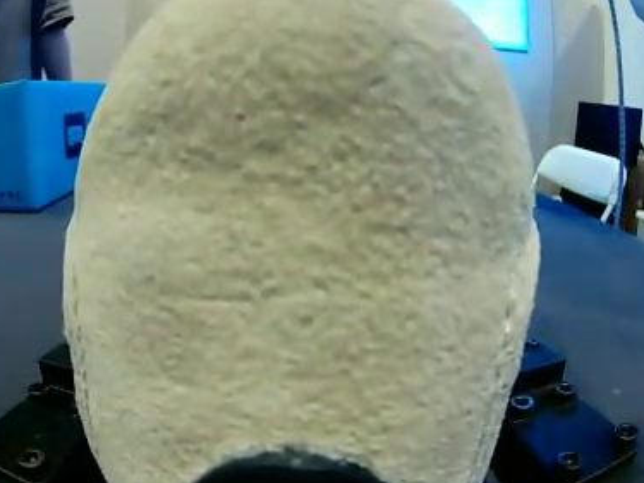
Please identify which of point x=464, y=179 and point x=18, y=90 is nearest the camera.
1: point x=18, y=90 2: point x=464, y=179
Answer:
2
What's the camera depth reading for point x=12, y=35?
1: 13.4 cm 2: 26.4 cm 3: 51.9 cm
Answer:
3
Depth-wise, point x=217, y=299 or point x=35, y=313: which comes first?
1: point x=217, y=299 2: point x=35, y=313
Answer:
1
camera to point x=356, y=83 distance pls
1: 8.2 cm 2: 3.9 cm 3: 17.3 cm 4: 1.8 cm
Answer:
2
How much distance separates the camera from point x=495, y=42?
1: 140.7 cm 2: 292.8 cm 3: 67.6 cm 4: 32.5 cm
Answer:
1
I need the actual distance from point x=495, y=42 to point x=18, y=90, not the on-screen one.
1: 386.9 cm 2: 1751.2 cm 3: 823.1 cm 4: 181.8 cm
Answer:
4
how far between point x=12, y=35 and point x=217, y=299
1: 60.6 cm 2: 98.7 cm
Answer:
2
